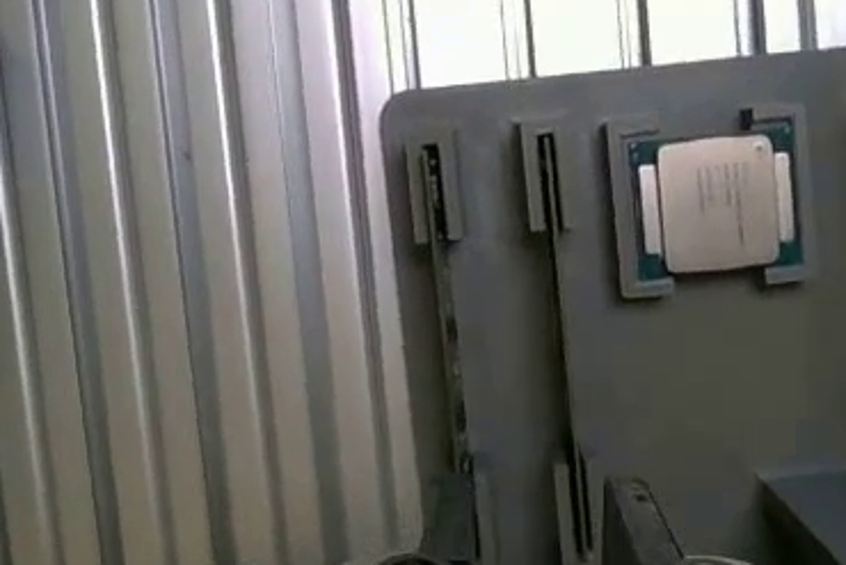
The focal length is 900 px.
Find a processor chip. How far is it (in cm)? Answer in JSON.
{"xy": [719, 179], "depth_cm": 28.8}
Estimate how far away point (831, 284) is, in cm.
30.4
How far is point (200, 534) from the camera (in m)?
0.317
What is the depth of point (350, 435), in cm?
31.5
